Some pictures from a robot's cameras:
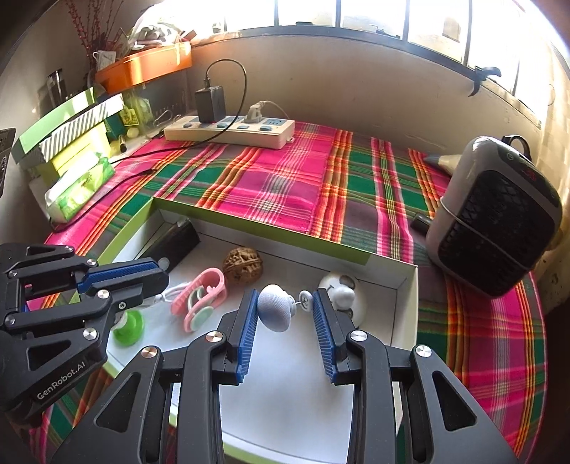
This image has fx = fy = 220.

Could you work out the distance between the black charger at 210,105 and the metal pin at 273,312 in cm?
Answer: around 35.5 cm
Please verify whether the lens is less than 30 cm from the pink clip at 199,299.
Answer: yes
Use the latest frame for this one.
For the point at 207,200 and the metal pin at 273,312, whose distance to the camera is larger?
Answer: the point at 207,200
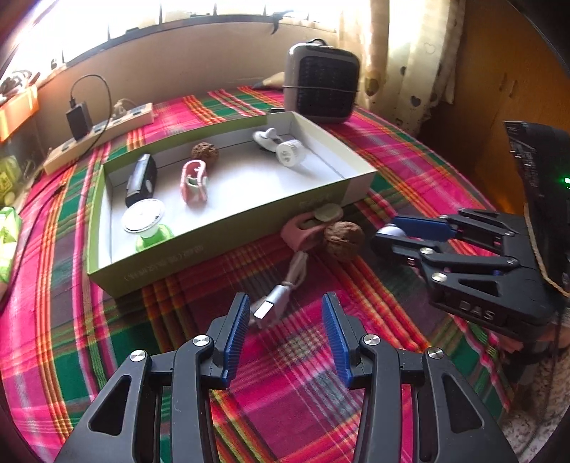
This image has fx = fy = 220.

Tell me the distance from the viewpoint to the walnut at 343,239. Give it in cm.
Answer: around 14.0 cm
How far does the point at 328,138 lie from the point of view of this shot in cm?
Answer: around 21.2 cm
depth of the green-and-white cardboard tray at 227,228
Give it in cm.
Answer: around 13.3 cm
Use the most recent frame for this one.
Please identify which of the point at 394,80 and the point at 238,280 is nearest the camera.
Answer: the point at 238,280
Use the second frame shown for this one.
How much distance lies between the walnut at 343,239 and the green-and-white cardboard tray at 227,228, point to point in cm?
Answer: around 7.5 cm
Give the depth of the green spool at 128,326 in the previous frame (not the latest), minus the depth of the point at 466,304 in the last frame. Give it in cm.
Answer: 4.5 cm
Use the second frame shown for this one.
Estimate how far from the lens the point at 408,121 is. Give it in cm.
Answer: around 71.6 cm
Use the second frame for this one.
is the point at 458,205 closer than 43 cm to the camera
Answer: yes
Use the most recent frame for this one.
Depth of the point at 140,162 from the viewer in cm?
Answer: around 17.1 cm
